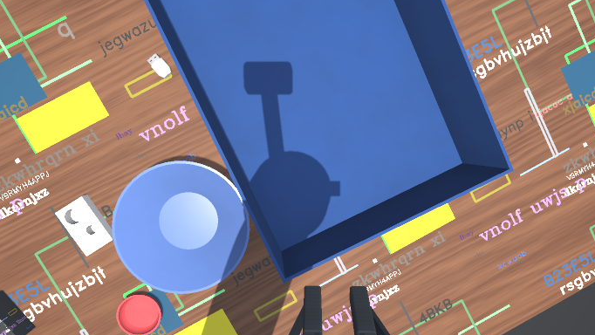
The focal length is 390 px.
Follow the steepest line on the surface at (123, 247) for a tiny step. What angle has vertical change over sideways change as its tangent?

~45°

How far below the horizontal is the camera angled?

~84°

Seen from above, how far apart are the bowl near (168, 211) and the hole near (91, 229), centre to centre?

~11 cm

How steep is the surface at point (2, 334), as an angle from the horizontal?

~0°

